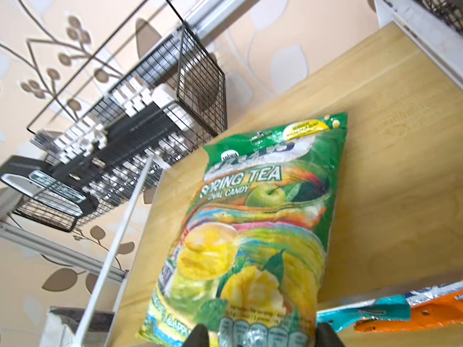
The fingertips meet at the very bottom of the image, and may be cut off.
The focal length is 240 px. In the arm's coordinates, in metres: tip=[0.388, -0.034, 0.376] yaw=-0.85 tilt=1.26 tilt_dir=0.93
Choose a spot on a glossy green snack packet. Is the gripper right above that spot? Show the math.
Glossy green snack packet: pixel (243, 270)
Spot straight below the gripper: (259, 336)
Error right in the picture ≈ -0.005 m
Error up in the picture ≈ 0.026 m
Picture right, in the arm's axes = (cos(yaw), sin(yaw)) = (cos(-0.85), sin(-0.85)) = (0.660, -0.751)
Picture up, in the arm's axes = (-sin(yaw), cos(yaw)) = (0.751, 0.660)
Move = error right × picture right + error up × picture up = -0.005 × (0.660, -0.751) + 0.026 × (0.751, 0.660) = (0.016, 0.021) m
Target = tip + move = (0.388, -0.034) + (0.016, 0.021) = (0.404, -0.013) m
Distance to move = √(0.016² + 0.021²) = 0.026 m
Lined up (within 0.02 m)? 0.026 ≥ 0.02, so no
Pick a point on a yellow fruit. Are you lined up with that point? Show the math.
Yellow fruit: pixel (209, 248)
Spot straight below the gripper: (259, 336)
Error right in the picture ≈ -0.028 m
Error up in the picture ≈ 0.044 m
Picture right, in the arm's axes = (cos(yaw), sin(yaw)) = (cos(-0.85), sin(-0.85)) = (0.660, -0.751)
Picture up, in the arm's axes = (-sin(yaw), cos(yaw)) = (0.751, 0.660)
Move = error right × picture right + error up × picture up = -0.028 × (0.660, -0.751) + 0.044 × (0.751, 0.660) = (0.015, 0.050) m
Target = tip + move = (0.388, -0.034) + (0.015, 0.050) = (0.403, 0.016) m
Distance to move = √(0.015² + 0.050²) = 0.052 m
Lined up (within 0.02 m)? 0.052 ≥ 0.02, so no
